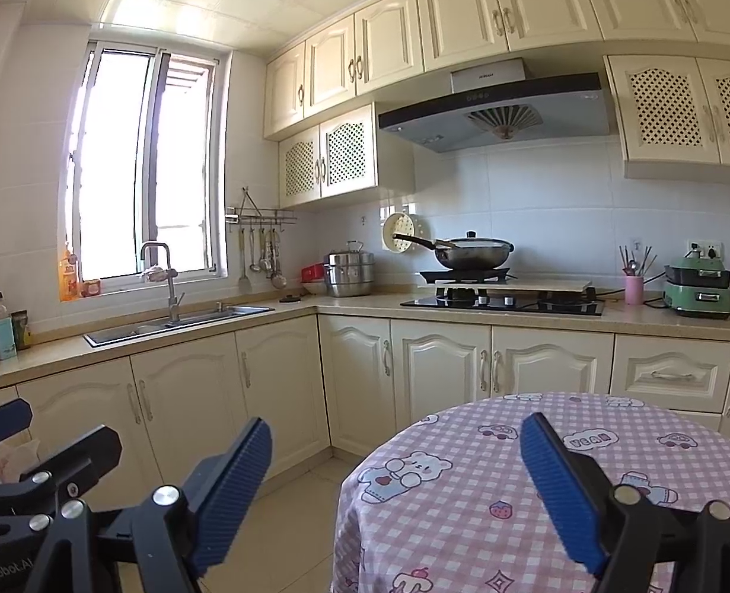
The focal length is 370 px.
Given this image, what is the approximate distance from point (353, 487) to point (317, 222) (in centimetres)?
206.5

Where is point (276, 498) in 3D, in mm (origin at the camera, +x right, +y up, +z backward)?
(-398, -853, -1366)

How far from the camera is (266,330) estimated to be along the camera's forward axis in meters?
1.417

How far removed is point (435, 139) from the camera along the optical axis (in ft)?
5.118

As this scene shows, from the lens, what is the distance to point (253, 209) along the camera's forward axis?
6.534 ft

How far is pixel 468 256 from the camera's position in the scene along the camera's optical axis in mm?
1376

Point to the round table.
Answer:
(568, 449)

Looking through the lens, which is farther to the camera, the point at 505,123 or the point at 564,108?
the point at 505,123

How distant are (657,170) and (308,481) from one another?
77.85 inches

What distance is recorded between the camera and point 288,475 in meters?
1.488

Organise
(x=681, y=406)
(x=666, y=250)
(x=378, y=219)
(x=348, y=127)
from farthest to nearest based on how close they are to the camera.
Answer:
(x=378, y=219) > (x=348, y=127) > (x=666, y=250) > (x=681, y=406)

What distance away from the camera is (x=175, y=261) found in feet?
5.967

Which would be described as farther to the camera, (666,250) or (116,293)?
(116,293)

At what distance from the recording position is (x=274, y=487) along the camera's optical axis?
1.418 metres

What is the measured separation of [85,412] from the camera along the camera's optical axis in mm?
843

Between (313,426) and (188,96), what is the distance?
1973 mm

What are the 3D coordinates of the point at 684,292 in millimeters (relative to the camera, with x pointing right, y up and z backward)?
(977, 35, -810)

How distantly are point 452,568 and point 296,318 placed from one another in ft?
4.418
